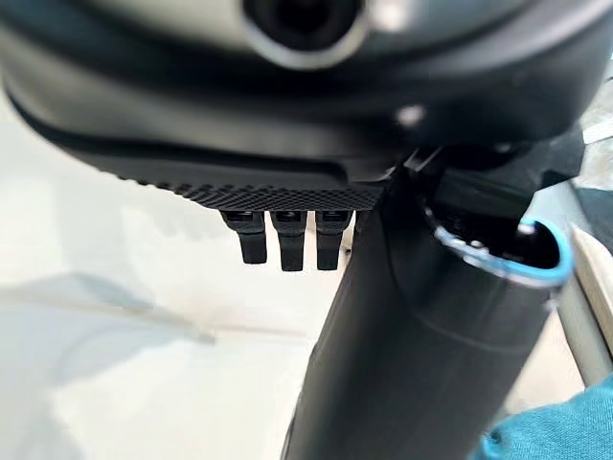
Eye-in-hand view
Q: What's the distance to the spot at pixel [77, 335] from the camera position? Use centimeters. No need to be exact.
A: 18 cm
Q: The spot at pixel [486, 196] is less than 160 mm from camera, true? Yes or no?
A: yes
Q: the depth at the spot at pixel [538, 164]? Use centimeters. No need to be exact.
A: 7 cm
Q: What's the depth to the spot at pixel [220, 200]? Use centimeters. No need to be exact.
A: 9 cm
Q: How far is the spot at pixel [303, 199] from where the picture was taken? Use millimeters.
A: 88 mm
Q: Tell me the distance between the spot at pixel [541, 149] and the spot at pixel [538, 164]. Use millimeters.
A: 3 mm
